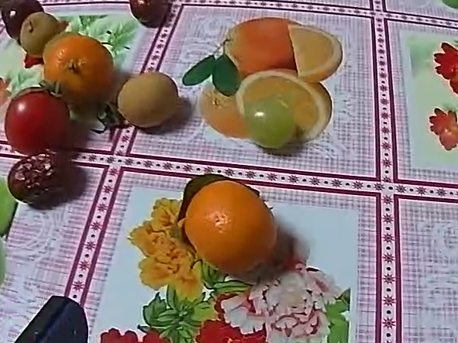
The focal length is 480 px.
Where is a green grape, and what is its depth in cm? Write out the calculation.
Location: (270, 121)
Edges: (261, 99), (279, 148)
Apparent size = √((279 - 261)² + (148 - 99)²) = 52 px
True size ≈ 2.3 cm
Depth = focal length × true size / apparent size = 480 × 2.3 / 52 = 21.2 cm
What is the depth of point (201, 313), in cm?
17.2
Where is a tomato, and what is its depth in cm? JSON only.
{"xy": [38, 118], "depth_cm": 19.3}
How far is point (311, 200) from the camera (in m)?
0.203
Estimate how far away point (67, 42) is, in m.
0.211
